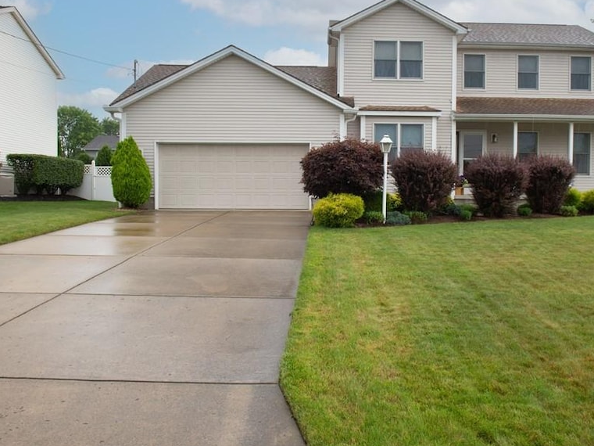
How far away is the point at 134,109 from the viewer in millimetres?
17444

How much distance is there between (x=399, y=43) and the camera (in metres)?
18.1

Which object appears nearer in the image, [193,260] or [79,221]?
[193,260]

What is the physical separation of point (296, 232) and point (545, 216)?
764 centimetres

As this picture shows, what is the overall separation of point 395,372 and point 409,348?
0.52 meters

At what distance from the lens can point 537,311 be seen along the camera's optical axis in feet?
17.2

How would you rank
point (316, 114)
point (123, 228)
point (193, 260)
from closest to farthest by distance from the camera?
point (193, 260) < point (123, 228) < point (316, 114)

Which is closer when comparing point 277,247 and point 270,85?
point 277,247

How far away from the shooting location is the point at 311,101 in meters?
17.1

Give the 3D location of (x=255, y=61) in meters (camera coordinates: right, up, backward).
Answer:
(-1.33, 5.19, -16.94)

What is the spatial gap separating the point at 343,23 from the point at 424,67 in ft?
10.5

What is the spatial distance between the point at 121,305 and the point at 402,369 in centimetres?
334

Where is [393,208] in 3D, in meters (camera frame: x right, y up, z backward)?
(2.53, 0.38, -13.59)

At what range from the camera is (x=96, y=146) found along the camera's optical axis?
67.0 metres

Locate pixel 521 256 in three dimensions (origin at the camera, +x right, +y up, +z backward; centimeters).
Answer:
(359, -53, -816)

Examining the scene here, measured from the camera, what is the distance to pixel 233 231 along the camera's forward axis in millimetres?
11847

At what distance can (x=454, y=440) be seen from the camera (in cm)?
294

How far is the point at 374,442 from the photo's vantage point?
297 cm

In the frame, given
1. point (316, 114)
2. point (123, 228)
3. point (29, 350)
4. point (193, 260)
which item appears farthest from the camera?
point (316, 114)

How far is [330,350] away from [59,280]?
4.24 meters

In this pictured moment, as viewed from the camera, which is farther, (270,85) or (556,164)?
(270,85)

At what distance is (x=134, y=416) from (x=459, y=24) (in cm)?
1753

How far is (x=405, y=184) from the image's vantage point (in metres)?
13.4
